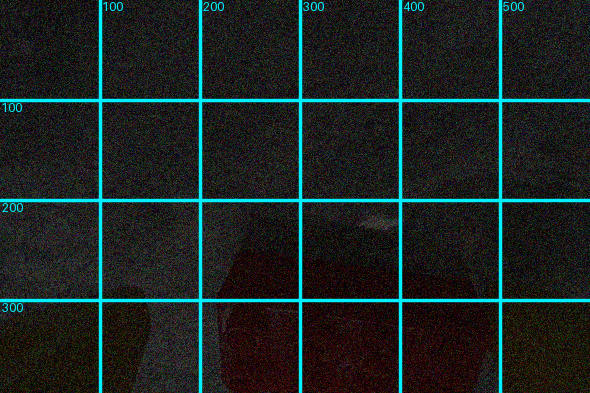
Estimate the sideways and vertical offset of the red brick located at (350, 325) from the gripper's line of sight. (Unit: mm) right: 8 millimeters, down: 0 millimeters
